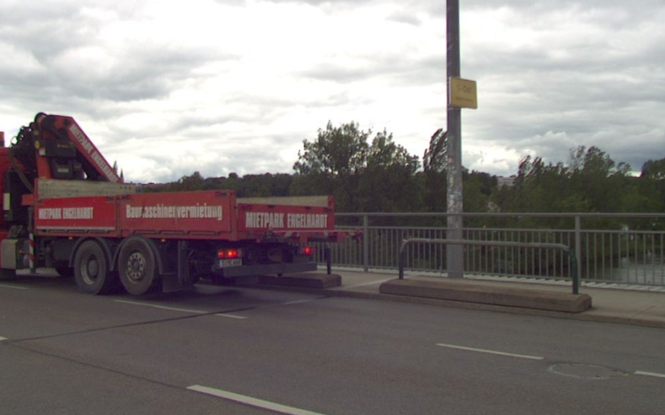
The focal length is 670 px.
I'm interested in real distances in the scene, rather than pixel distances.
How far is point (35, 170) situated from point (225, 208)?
647 cm

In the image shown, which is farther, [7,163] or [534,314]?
[7,163]

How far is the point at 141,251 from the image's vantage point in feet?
36.5

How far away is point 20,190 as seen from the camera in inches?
561

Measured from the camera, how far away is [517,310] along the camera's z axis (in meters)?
10.1

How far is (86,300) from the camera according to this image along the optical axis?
10.6 metres

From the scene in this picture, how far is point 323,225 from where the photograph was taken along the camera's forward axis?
1152 centimetres

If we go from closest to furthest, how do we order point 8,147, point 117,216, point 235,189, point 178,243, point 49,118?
point 235,189
point 178,243
point 117,216
point 49,118
point 8,147

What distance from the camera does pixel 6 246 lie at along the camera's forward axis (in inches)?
538

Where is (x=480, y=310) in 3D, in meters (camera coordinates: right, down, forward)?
(2.15, 1.47, 10.18)

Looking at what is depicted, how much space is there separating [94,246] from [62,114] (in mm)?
3652

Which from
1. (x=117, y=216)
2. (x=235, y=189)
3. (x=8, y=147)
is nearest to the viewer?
(x=235, y=189)

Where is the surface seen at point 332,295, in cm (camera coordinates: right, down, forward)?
(-3, 152, 1204)

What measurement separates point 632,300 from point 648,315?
1.42 metres

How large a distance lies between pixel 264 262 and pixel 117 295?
8.93 ft

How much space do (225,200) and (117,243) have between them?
109 inches

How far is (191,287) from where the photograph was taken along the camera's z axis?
1124cm

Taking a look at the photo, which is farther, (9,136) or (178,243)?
(9,136)

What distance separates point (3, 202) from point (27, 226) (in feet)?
5.38

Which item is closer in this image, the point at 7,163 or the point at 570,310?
the point at 570,310

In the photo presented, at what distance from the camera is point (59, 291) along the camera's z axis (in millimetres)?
11752

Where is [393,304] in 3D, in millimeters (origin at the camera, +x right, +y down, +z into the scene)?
(930, 1488, 10715)

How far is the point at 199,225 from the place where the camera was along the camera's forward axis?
10.2 meters
